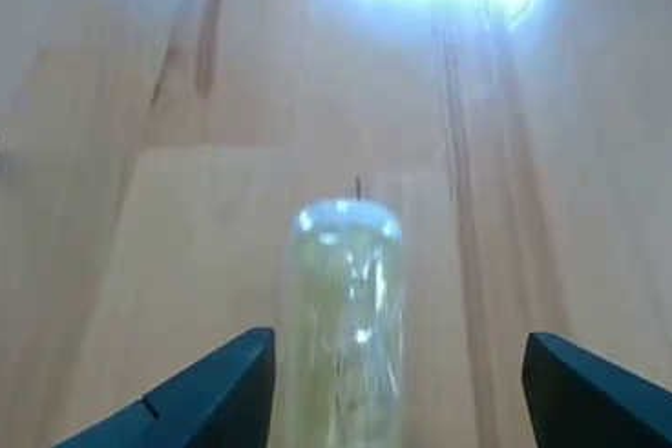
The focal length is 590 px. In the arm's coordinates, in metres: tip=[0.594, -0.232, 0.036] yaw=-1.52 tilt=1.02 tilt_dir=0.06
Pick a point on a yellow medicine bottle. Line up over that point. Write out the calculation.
Yellow medicine bottle: pixel (347, 353)
Where the gripper would land: (398, 416)
Gap right in the image ~ -0.011 m
Gap up in the image ~ 0.013 m
Image right, in the arm's axes = (cos(yaw), sin(yaw)) = (cos(-1.52), sin(-1.52)) = (0.051, -0.999)
Image up, in the arm's axes = (-sin(yaw), cos(yaw)) = (0.999, 0.051)
Move = gap right * image right + gap up * image up = -0.011 * (0.051, -0.999) + 0.013 * (0.999, 0.051) = (0.012, 0.012) m
Goal = tip + move = (0.594, -0.232) + (0.012, 0.012) = (0.606, -0.220) m
Distance to move = sqrt(0.012**2 + 0.012**2) = 0.017 m
Lined up already (within 0.02 m)? 0.017 < 0.02, so yes
